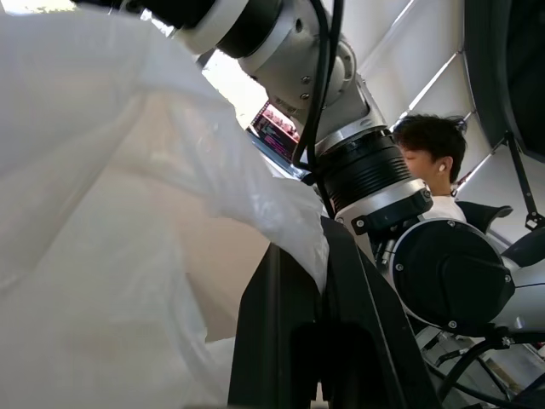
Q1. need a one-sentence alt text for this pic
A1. A black gripper holds a white plastic bag, with a robot arm and a dark-haired person in the background.

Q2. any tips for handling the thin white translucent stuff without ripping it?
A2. Pinch a gathered fold gently and move slowly so the thin material doesn't snag or tear.

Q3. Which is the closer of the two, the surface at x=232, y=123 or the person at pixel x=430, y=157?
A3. The surface at x=232, y=123

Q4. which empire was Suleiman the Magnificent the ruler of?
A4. The Ottoman Empire

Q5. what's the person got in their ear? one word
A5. Earbud.

